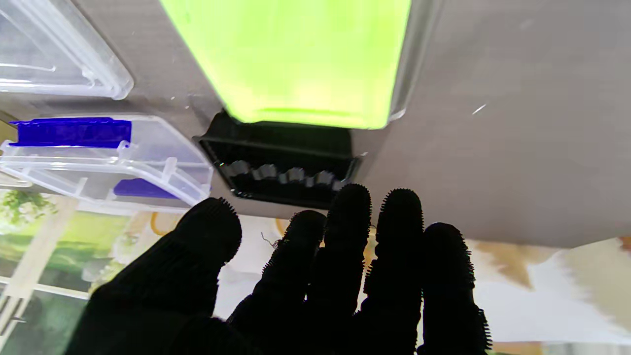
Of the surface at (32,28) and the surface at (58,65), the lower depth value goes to the surface at (32,28).
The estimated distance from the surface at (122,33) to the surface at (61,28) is 1.4 in.
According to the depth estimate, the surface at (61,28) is 6.9 in from the camera.
